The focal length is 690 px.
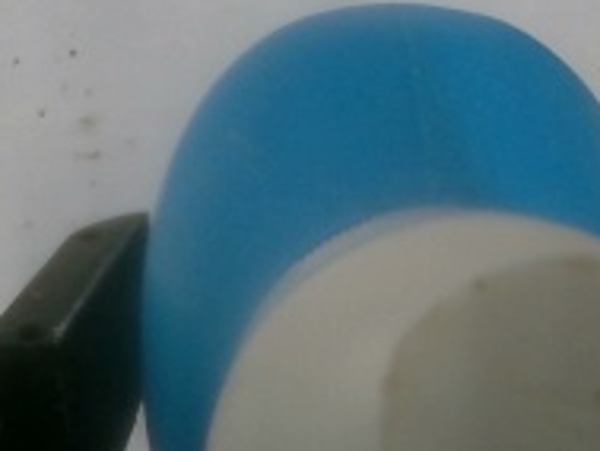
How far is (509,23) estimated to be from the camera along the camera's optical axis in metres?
0.22

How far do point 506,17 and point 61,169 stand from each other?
0.15 metres

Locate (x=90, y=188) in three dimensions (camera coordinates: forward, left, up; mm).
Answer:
(221, 68, 12)

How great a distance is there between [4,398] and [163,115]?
0.15 meters

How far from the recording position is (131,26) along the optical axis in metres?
0.22

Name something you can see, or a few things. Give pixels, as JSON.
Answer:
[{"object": "bottle", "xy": [376, 179]}]

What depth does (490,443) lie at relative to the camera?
0.06 metres

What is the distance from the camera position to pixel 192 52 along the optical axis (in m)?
0.22

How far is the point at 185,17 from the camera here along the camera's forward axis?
0.22m

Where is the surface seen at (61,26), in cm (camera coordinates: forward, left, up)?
(21.7, 7.6, 6.3)

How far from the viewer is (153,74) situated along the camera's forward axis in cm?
21.9

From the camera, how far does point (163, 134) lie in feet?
0.72

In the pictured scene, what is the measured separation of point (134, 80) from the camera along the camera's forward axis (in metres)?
0.22
